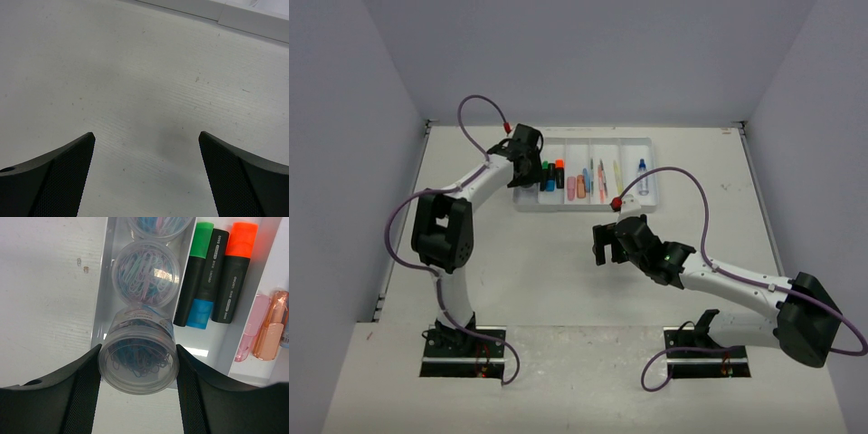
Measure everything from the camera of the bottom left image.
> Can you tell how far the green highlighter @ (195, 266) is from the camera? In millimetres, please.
177
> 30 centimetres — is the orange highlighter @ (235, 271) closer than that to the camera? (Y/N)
Y.
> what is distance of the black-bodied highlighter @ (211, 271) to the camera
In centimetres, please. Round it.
19
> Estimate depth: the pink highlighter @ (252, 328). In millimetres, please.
204
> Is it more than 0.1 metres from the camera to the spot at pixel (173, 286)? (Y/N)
Y.
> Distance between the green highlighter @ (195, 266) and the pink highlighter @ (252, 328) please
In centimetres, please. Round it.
10
